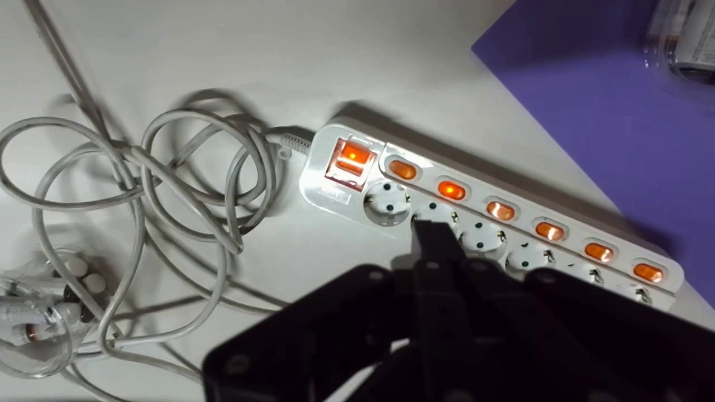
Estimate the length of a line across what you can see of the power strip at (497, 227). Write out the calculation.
True size: about 31.1 cm
Edge pixels: (309, 153), (674, 297)
Size in the image = sqrt((674 - 309)^2 + (297 - 153)^2) = 392 px
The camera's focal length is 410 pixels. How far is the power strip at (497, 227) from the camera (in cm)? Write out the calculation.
Depth = focal length * true size / size in the image = 410 * 31.1 / 392 = 32.5 cm
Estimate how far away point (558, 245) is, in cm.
32.9
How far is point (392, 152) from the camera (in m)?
0.322
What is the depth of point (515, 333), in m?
0.092
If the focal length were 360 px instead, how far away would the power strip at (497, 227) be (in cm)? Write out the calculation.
Depth = focal length * true size / size in the image = 360 * 31.1 / 392 = 28.6 cm
